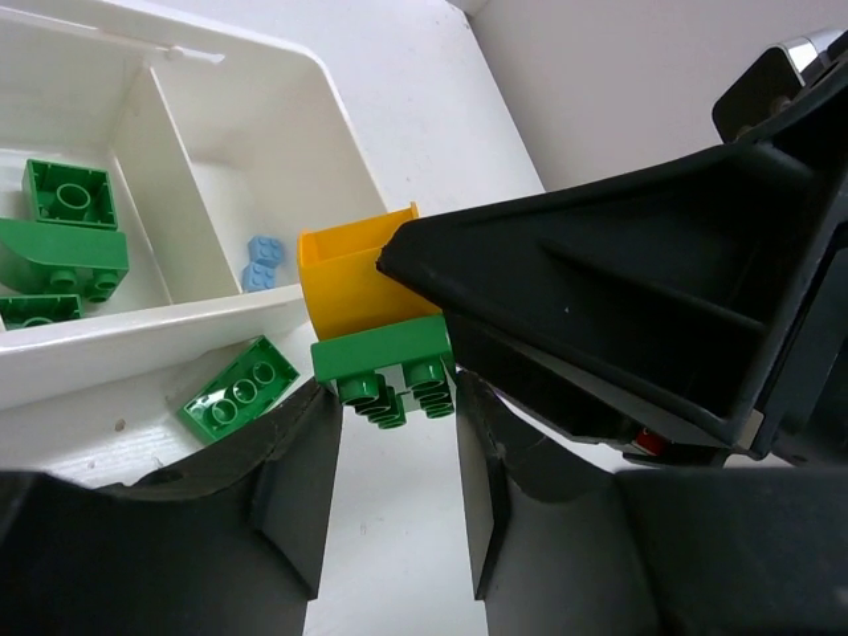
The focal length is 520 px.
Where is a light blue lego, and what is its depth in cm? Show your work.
Position in the image: (266, 251)
Endpoints: (249, 251), (282, 251)
Size in the image = 282 - 249 = 33 px
Actual size ≈ 1.9 cm
Depth = focal length · actual size / size in the image = 520 · 1.9 / 33 = 29.9 cm
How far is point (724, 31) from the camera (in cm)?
57.6
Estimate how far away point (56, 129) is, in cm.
24.8
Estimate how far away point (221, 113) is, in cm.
29.1
